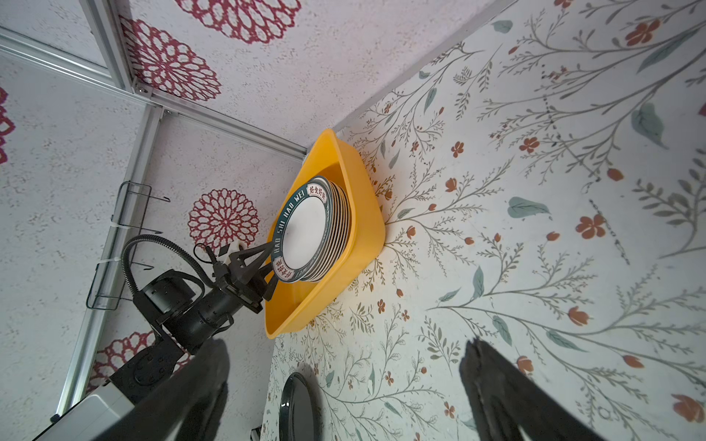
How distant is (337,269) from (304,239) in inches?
6.52

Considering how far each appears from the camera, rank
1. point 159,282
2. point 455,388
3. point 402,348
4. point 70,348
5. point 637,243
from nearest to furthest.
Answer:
point 637,243 < point 455,388 < point 402,348 < point 159,282 < point 70,348

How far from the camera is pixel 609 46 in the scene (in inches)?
7.43

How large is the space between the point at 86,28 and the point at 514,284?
0.737 m

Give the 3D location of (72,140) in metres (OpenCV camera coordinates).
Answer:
(-0.576, -0.143, 0.509)

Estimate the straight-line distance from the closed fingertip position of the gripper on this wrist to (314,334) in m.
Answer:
0.421

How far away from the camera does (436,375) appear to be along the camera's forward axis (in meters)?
0.252

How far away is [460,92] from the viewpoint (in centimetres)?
29.8

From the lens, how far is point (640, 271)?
15.5 centimetres

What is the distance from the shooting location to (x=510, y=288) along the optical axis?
214 millimetres

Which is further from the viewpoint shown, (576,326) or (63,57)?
(63,57)

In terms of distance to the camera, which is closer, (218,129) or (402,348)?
(402,348)

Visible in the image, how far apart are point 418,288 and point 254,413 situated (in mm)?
648

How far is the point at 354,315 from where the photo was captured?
1.254 feet

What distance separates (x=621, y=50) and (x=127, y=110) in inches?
31.94

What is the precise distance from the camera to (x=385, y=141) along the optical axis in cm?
40.5

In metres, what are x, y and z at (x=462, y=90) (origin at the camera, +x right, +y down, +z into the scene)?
(0.134, -0.139, 0.296)

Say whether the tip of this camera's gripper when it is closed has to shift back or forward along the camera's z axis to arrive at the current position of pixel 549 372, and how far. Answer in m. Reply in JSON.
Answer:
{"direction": "forward", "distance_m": 0.087}

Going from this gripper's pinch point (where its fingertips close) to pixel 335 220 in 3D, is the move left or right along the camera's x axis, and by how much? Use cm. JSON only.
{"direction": "left", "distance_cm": 2.3}

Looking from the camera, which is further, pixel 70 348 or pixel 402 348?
pixel 70 348

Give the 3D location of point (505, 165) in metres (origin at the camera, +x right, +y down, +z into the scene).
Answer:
(0.149, -0.044, 0.237)

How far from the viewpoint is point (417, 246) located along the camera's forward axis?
1.003 ft

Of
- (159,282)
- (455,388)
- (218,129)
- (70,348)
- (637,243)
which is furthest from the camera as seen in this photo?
(218,129)

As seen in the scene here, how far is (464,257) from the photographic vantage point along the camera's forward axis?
0.829 ft

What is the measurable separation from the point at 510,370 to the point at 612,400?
6.06 inches

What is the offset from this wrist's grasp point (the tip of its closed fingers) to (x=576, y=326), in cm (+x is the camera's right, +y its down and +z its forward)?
(16.1, 2.4, 8.0)

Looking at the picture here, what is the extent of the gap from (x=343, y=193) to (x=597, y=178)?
12.97 inches
